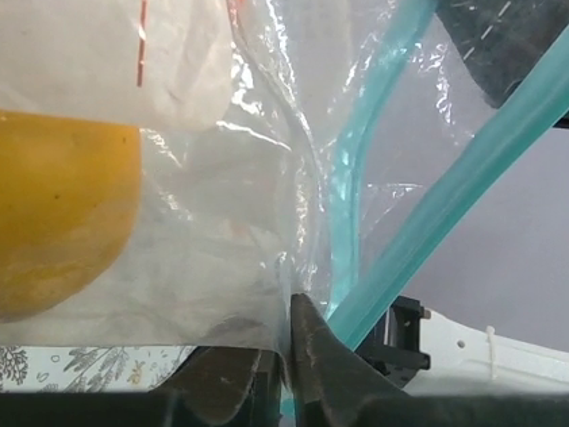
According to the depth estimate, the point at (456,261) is 725 millimetres from the camera.
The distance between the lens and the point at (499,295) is 723 millimetres.
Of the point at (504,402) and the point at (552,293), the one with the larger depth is the point at (552,293).
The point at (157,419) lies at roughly 37 millimetres from the camera.
